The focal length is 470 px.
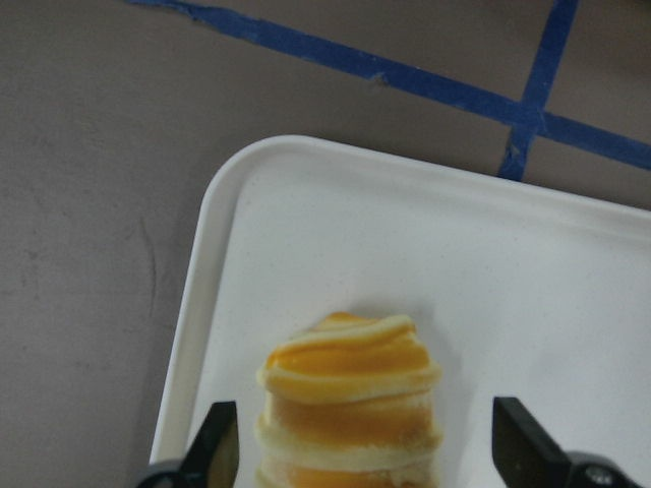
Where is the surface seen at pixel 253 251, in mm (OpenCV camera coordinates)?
(-29, 2, 187)

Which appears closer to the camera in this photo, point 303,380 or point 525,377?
point 303,380

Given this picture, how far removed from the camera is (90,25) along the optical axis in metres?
0.183

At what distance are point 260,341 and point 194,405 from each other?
3.7 cm

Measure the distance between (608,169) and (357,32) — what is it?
114 millimetres

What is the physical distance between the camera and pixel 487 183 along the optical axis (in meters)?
0.179

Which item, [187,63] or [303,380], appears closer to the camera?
[303,380]

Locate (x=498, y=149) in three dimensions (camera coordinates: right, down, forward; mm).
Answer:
(68, -38, 188)

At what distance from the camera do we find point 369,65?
185 millimetres

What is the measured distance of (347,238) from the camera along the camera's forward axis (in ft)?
0.613

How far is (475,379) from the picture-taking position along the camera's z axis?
0.628 ft

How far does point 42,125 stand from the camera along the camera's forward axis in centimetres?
18.6

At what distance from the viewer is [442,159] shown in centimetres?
18.8

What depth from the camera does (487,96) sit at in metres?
0.186

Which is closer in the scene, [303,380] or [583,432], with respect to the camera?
[303,380]

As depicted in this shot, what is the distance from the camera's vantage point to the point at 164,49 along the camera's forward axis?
18.4cm

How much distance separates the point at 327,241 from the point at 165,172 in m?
0.070

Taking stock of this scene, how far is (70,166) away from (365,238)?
12.1cm

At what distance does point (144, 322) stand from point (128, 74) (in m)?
0.099

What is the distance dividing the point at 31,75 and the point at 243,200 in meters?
0.097

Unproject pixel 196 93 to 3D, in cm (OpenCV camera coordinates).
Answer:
(-5.1, -6.0, 18.5)
